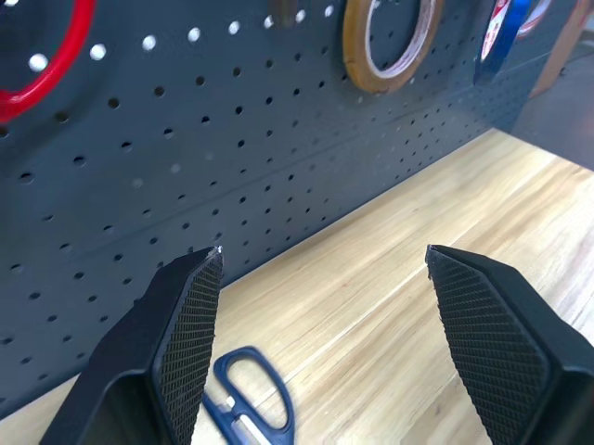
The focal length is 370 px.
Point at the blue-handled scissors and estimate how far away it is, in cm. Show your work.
Location: (225, 419)
Opposite edges: (217, 425), (283, 382)
Apparent span = √((283 − 217)² + (425 − 382)²) = 79 px
True span ≈ 5.2 cm
Distance = focal length × true span ÷ apparent span = 370 × 5.2 ÷ 79 = 24.4 cm
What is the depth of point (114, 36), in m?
0.158
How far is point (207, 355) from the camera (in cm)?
8.7
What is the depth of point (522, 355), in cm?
6.5
